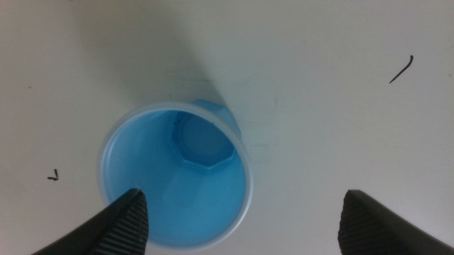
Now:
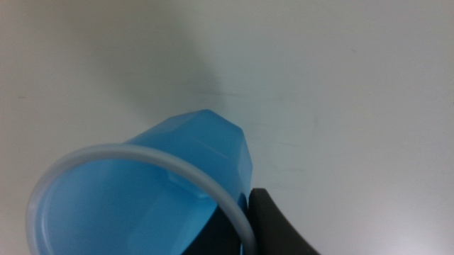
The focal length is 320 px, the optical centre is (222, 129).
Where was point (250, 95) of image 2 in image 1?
[218, 83]
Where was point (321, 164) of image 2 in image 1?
[281, 141]
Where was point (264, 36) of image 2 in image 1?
[227, 32]
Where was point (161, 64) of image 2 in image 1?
[144, 57]
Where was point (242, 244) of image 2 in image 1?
on the gripper
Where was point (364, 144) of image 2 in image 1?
[315, 122]
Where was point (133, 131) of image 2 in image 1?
[121, 116]
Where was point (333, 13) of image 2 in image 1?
[282, 12]
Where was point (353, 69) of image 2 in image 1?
[302, 58]
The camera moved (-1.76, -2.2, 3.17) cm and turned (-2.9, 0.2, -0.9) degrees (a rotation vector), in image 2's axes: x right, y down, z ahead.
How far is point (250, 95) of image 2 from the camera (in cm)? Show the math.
Same point in image 1: (218, 83)
Lens distortion: small
With the camera's turn undone = (218, 83) rotated by (2.9, -0.2, 0.9) degrees = (218, 66)
Parallax in x = 218 - 250 = -32 px
Pixels from centre = 218 - 222 = -4 px
Depth = (focal length · move right - pixels from centre · move ahead) / parallax = (320 · (-1.76) - (-4) · 3.17) / (-32) = (-563.2 - (-12.68)) / (-32) = -550.52 / (-32) = 17.2 cm
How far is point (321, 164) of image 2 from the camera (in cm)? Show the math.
Same point in image 1: (281, 141)
Lens distortion: small
With the camera's turn undone = (281, 141) rotated by (2.9, -0.2, 0.9) degrees = (280, 126)
Parallax in x = 280 - 321 = -41 px
Pixels from centre = 280 - 222 = 58 px
Depth = (focal length · move right - pixels from centre · move ahead) / parallax = (320 · (-1.76) - 58 · 3.17) / (-41) = (-563.2 - 183.86) / (-41) = -747.06 / (-41) = 18.2 cm
